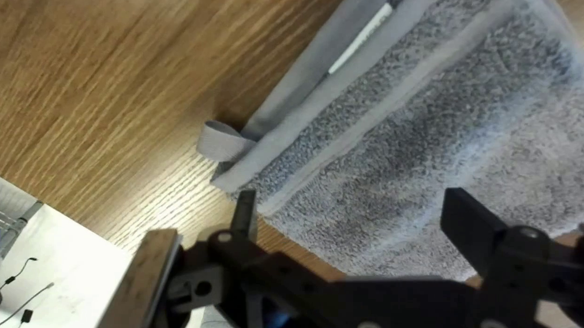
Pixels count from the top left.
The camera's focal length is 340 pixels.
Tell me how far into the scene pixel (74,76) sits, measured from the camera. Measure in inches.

Roughly 7.3 in from the viewpoint.

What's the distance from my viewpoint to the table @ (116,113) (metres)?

The table @ (116,113) sits about 0.196 m away.

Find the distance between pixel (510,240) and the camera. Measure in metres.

Looks like 0.112 m.

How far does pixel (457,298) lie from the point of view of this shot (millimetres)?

It's 88 mm away.

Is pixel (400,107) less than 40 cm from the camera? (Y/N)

Y

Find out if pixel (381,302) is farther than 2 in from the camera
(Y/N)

Y

